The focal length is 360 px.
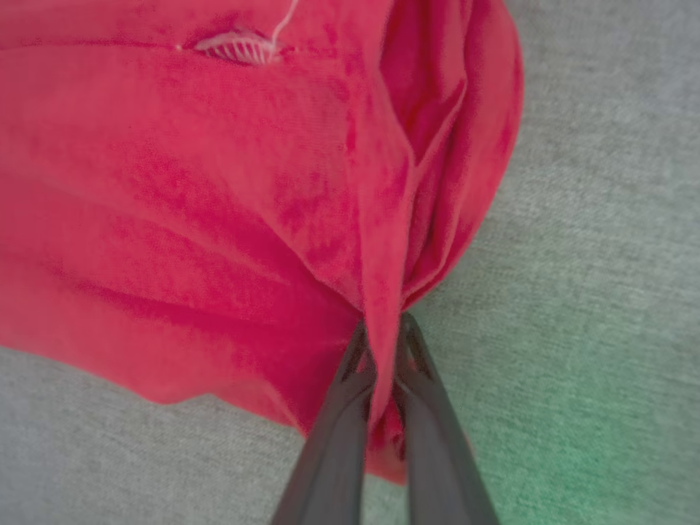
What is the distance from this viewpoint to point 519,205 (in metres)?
0.08

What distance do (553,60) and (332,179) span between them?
59 millimetres

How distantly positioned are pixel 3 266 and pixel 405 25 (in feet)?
0.47

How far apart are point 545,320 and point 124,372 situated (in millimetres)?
121

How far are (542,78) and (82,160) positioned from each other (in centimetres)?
12.3

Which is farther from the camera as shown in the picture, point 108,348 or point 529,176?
point 108,348

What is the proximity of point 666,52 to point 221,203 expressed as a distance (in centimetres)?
11.3

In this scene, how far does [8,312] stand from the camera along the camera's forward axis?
4.86 inches

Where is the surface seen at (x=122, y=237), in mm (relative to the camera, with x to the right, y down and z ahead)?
(-65, -7, 108)

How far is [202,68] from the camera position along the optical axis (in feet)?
0.31

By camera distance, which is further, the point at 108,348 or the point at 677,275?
the point at 108,348

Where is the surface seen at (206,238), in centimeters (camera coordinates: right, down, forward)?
(-3.8, -0.6, 9.9)

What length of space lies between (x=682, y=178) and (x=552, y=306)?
41 mm

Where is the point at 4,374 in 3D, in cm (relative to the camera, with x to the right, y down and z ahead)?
(-11.9, 3.9, 12.9)

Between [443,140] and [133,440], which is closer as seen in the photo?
[443,140]

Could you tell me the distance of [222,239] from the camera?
98 mm

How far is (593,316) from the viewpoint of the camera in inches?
3.13

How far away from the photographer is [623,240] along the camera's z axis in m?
0.08

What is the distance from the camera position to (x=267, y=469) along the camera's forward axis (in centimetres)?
10.4

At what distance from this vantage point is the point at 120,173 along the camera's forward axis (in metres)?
0.10

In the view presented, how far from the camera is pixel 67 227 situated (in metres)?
0.11
